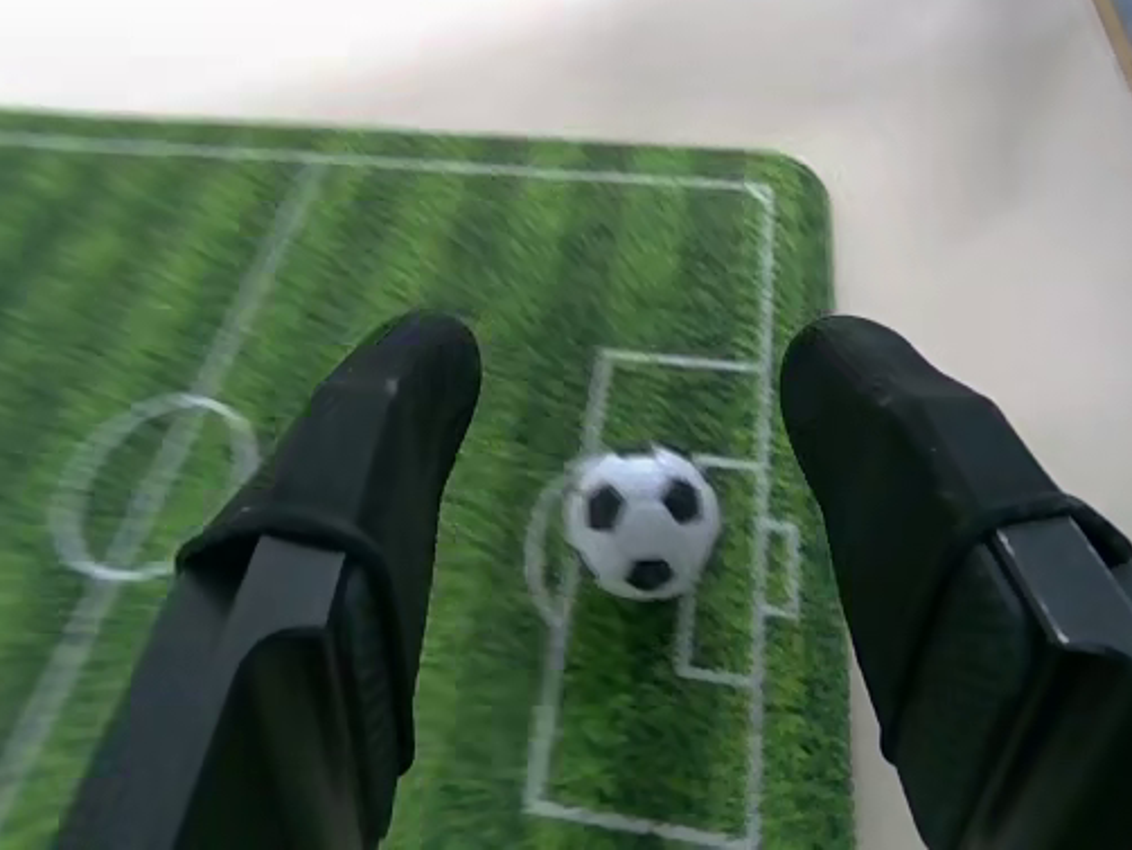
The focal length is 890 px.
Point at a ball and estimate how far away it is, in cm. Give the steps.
Pixel: (641, 512)
Edge pixels: (564, 523), (720, 523)
Span in the image = 720 - 564 = 156 px
True span: about 2.5 cm
Distance from the camera = focal length * true span / span in the image = 890 * 2.5 / 156 = 14.3 cm
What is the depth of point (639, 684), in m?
0.132
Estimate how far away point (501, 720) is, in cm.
13.1
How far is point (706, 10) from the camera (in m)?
0.253
